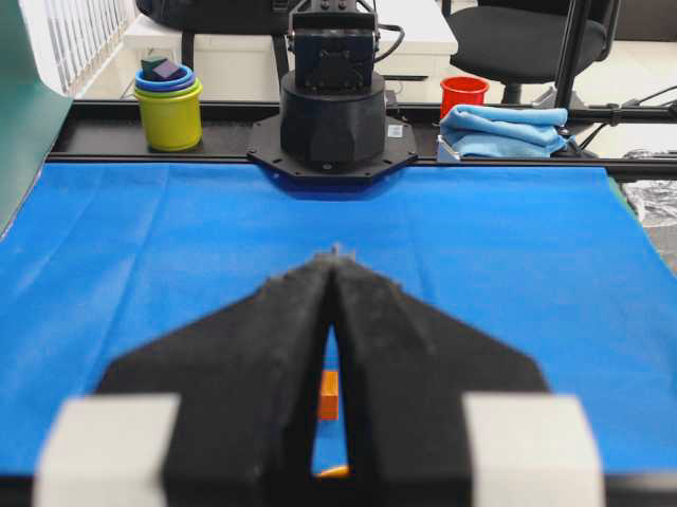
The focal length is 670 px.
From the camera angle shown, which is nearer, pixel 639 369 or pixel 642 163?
pixel 639 369

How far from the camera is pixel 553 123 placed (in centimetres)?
70.5

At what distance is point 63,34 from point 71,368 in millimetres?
1105

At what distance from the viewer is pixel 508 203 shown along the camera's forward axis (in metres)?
0.624

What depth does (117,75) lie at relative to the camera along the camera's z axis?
1782mm

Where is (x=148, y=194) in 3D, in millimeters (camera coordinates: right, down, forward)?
(-166, -50, 628)

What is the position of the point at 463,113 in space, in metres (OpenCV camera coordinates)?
(0.140, -0.138, 0.686)

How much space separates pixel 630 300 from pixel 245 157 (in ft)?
1.257

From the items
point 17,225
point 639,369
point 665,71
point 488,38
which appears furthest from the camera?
point 665,71

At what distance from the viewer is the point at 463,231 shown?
57.8cm

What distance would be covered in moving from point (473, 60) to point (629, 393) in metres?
1.104

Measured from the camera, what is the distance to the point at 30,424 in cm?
38.5

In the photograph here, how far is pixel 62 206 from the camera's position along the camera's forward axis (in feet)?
1.996

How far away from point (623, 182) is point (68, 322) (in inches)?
21.42

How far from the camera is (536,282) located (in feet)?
1.685

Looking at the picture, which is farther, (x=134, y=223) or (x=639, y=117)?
(x=639, y=117)

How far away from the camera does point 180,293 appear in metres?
0.496

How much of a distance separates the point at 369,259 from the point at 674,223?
950mm

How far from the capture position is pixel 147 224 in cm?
58.3

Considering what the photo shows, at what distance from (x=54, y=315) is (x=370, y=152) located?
1.077 feet

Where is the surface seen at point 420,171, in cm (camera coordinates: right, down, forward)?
(9.5, -7.8, 67.6)

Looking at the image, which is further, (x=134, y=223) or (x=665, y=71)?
(x=665, y=71)

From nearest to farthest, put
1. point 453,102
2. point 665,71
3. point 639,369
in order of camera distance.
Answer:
point 639,369
point 453,102
point 665,71
